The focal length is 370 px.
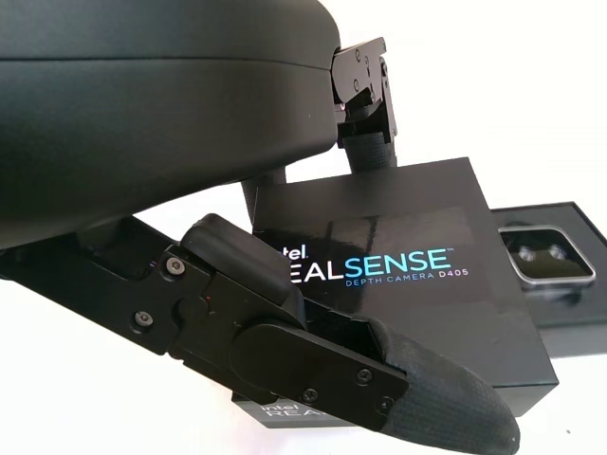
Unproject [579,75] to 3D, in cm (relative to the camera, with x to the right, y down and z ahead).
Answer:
(25.9, -13.9, 34.5)

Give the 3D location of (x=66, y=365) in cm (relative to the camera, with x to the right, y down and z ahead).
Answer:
(-15.3, 9.2, 24.0)

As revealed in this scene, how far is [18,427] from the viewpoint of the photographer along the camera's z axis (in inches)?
8.53

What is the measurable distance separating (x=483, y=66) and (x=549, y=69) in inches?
2.34

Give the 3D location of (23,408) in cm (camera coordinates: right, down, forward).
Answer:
(-17.0, 11.2, 22.4)

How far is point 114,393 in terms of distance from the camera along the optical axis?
0.223 meters

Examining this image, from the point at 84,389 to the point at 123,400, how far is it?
1.15 inches

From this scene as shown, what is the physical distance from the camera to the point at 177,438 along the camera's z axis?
0.200 meters

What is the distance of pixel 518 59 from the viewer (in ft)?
1.219

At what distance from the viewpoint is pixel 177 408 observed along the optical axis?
212mm

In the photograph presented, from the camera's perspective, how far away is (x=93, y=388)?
227 millimetres

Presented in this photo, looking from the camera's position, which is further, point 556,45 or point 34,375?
point 556,45

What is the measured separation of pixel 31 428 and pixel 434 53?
1.530 feet

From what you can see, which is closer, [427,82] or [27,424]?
[27,424]

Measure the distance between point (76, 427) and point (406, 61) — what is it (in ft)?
1.413

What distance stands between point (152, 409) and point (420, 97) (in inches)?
14.75

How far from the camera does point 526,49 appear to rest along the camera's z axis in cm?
37.3

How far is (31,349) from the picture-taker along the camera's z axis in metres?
0.251

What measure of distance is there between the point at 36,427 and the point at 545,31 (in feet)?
1.761

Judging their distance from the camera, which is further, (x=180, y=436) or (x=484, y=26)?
(x=484, y=26)

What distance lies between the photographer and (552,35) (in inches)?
14.66
